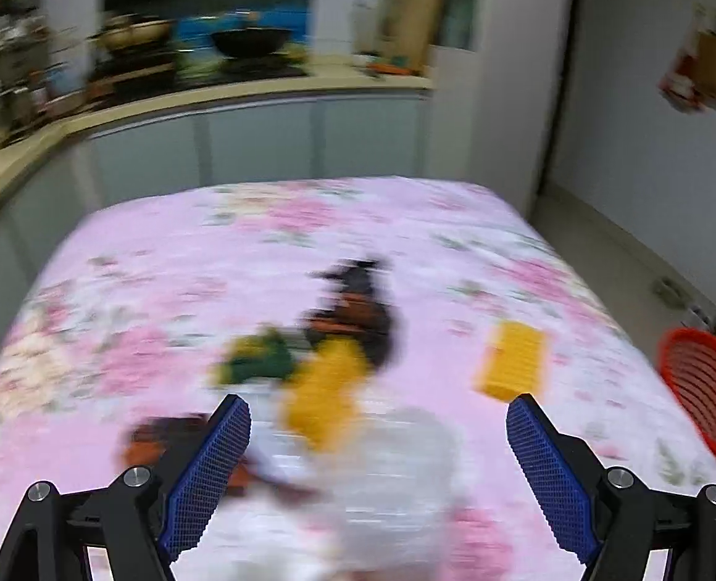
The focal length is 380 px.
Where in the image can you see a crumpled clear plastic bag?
(401,472)

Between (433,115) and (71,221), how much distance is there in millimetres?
1214

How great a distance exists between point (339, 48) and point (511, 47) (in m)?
0.878

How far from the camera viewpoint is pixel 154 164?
3.325ft

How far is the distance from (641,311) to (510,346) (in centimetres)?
164.6

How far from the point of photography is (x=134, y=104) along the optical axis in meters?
0.884

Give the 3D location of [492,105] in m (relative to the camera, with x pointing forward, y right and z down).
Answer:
(0.978, 0.389, -0.551)

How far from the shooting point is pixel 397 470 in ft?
0.513

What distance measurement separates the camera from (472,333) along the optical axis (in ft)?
1.070

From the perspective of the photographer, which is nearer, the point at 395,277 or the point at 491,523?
the point at 491,523

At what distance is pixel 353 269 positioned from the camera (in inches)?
11.08

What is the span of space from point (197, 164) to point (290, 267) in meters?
0.882

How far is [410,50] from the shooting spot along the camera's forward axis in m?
1.127

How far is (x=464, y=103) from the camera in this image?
1.008 metres

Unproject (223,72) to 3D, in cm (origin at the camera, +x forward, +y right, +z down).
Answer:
(118.3, -50.4, -80.9)

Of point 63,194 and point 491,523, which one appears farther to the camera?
point 63,194

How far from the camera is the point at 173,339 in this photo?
1.002 ft

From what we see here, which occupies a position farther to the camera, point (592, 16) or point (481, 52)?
point (592, 16)
